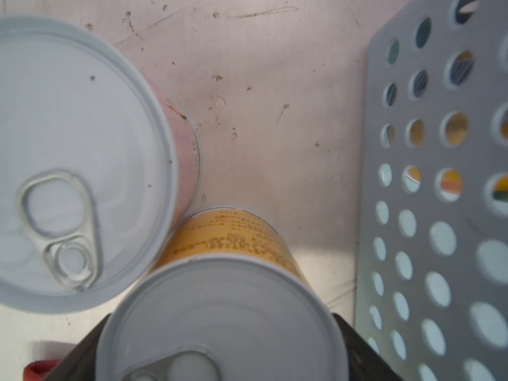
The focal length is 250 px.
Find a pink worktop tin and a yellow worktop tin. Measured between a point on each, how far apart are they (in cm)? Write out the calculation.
Pink worktop tin: pixel (39, 161), depth ≈ 6.7 cm
Yellow worktop tin: pixel (222, 333), depth ≈ 7.4 cm
Difference in the image plane ≈ 6.8 cm
Depth difference = 7.4 − 6.7 = 0.7 cm
Total distance = √(difference in the image plane² + depth difference²) = √(6.8² + 0.7²) = 6.8 cm
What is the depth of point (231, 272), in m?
0.07
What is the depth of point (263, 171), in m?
0.12
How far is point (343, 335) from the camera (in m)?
0.08
